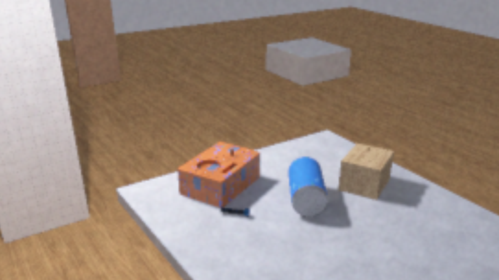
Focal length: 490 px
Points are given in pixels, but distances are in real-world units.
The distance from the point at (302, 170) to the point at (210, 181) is 171 millimetres.
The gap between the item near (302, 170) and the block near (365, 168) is 34 millimetres.
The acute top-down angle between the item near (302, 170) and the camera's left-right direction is 89 degrees.
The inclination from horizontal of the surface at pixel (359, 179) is 90 degrees.
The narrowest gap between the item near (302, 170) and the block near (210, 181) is 66 millimetres.
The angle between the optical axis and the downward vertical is 66 degrees.
